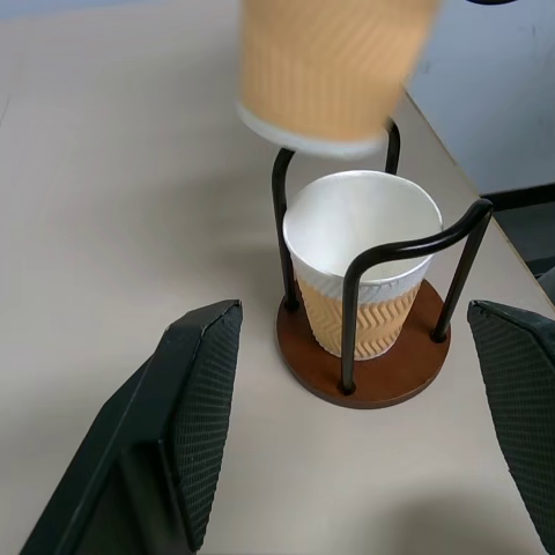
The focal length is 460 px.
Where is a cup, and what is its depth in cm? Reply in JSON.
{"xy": [325, 64], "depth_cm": 14.3}
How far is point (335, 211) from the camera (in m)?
0.235
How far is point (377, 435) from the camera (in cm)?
24.4
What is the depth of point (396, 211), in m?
0.231
